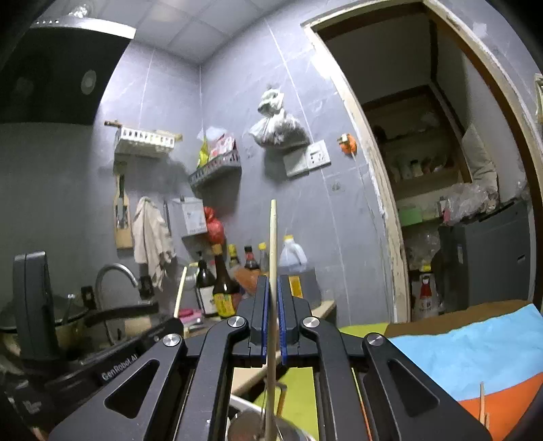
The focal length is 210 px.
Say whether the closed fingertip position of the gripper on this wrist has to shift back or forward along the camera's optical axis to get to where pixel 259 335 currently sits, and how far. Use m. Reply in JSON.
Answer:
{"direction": "back", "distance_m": 0.056}

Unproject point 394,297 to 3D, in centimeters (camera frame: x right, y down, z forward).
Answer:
(40.2, 22.7, 55.5)

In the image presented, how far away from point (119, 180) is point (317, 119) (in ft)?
2.567

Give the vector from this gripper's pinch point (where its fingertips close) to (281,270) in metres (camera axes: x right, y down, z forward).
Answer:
(0.038, 0.110, 0.564)

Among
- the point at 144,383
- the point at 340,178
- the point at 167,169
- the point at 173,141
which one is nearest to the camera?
the point at 144,383

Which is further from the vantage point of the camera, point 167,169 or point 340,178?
point 167,169

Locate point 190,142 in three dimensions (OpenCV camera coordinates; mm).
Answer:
(-414, -443, 979)

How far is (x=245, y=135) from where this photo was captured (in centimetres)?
87.1

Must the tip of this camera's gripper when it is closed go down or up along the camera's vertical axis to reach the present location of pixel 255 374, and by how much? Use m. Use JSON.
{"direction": "down", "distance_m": 0.239}

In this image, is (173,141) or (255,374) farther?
(173,141)

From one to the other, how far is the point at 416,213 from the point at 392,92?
3.904 ft

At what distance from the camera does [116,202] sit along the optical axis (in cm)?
62.2

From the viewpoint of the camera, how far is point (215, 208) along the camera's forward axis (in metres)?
0.993

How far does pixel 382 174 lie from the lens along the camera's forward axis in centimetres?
58.0

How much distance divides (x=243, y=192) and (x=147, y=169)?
439 millimetres

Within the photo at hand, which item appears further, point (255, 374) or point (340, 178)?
point (340, 178)

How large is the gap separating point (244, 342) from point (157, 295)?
77.9cm

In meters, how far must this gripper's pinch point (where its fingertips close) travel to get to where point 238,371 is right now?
0.324

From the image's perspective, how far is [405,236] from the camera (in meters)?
1.523

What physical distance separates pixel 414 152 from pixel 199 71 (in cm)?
189.6

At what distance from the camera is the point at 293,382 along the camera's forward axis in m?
0.259

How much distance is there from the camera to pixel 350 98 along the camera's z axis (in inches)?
23.80

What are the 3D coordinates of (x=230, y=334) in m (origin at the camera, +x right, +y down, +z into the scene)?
(-0.015, 0.041, 0.071)

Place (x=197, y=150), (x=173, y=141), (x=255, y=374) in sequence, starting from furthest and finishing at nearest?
(x=197, y=150)
(x=173, y=141)
(x=255, y=374)

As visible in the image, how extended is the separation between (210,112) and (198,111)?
113mm

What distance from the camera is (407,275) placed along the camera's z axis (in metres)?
0.570

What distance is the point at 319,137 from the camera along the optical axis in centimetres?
67.6
